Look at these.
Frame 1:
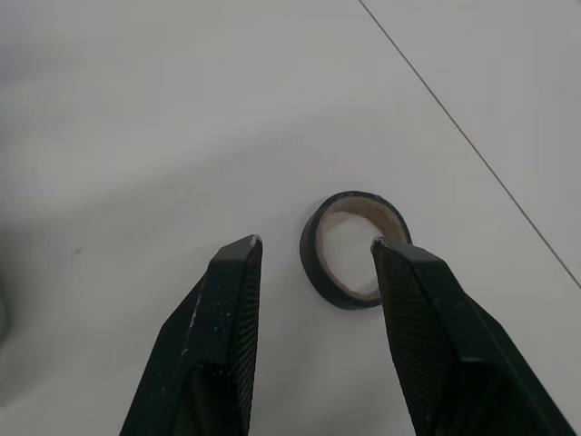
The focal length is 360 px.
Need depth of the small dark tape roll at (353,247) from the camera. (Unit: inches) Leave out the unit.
5.2
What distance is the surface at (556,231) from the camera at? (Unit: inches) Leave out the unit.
6.6
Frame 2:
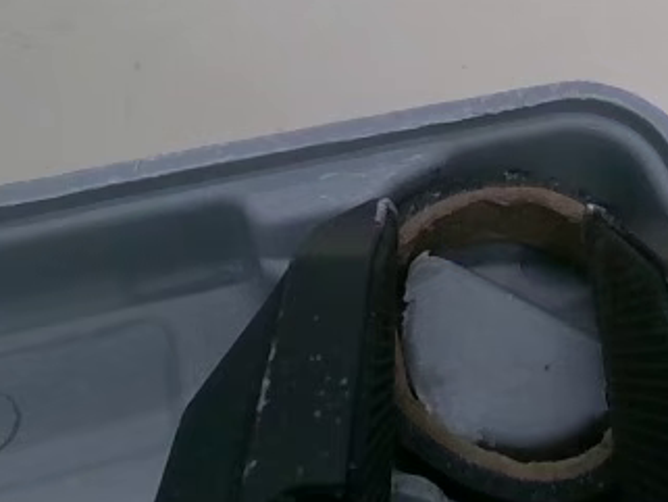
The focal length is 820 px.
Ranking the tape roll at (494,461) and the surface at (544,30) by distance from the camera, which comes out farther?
surface at (544,30)
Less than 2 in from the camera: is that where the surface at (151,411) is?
No.
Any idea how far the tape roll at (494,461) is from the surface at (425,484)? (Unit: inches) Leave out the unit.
0.3
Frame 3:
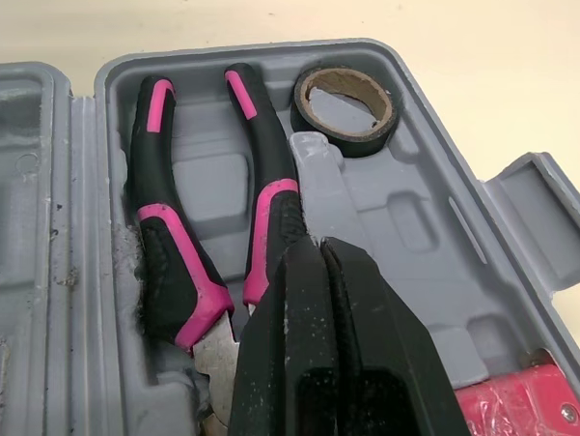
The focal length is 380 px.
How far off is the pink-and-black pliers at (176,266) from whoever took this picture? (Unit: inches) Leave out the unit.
4.0
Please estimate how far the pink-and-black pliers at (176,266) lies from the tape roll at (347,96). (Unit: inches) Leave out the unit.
4.0
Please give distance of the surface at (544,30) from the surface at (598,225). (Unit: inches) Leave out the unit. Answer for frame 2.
2.4
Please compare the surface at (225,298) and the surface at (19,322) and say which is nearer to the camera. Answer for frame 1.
surface at (225,298)
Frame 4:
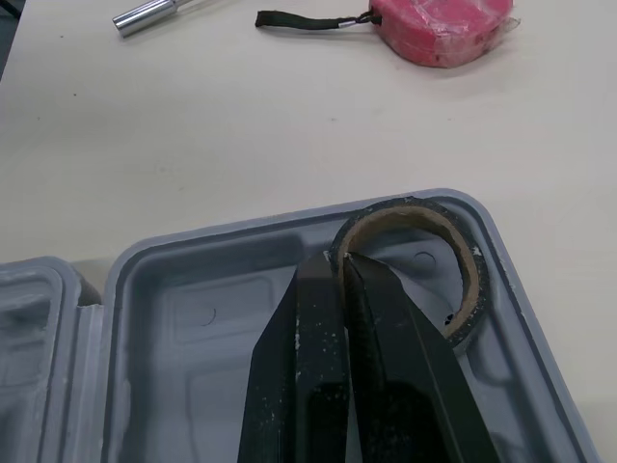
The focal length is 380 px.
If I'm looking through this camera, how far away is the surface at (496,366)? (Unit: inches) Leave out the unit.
3.9
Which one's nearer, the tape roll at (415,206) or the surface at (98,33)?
tape roll at (415,206)
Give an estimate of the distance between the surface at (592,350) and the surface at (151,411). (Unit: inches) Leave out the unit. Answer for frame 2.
2.1
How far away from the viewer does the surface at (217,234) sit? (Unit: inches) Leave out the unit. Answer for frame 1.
4.8
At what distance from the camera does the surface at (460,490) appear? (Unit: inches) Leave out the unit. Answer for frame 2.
3.6
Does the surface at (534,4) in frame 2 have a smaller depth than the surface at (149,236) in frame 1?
No.
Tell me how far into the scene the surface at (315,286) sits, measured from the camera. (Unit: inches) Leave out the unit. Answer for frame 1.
4.7
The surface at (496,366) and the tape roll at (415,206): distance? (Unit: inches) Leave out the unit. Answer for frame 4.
1.9
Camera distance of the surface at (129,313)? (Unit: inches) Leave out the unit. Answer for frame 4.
4.5
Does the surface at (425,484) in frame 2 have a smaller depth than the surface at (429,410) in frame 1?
No.
